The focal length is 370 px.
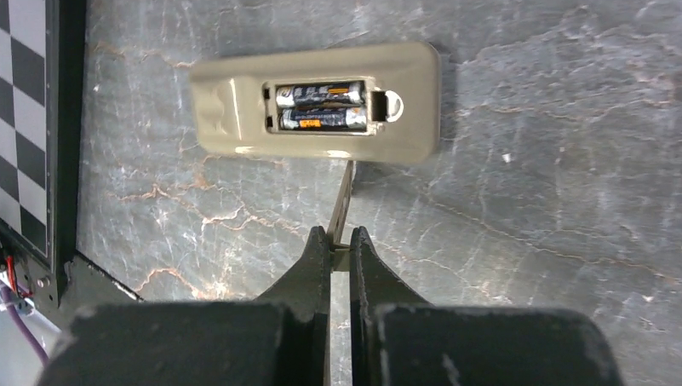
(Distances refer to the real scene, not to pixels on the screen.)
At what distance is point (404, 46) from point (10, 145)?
321 millimetres

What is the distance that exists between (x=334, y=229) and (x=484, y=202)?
0.235 feet

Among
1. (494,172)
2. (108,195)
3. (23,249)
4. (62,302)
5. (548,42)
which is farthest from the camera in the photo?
(62,302)

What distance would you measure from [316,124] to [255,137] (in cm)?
3.3

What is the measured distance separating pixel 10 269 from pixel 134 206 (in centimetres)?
20.6

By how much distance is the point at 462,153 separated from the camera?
0.527 feet

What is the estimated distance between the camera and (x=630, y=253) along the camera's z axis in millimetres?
143

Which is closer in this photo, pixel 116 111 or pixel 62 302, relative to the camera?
pixel 116 111

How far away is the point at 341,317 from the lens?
0.102 meters

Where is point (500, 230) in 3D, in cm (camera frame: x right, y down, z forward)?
(7.1, 1.7, 16.3)

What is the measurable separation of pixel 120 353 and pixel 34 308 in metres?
0.497

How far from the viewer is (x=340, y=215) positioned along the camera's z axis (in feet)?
0.504

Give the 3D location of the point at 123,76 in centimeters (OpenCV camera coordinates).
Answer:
(-14.3, -7.7, 24.2)

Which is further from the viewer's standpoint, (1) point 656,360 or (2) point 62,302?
(2) point 62,302

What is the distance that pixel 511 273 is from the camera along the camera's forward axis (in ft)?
0.545

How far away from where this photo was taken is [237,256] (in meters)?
0.244

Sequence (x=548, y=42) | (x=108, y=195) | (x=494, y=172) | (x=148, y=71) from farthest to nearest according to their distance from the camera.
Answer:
(x=108, y=195) → (x=148, y=71) → (x=494, y=172) → (x=548, y=42)

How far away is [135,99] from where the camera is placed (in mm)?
243

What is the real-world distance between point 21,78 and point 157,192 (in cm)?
12.2

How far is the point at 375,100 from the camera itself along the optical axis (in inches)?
5.92

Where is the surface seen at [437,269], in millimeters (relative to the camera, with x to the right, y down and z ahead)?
(48, 38, 182)

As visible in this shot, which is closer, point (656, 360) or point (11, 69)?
point (656, 360)

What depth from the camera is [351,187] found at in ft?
0.597
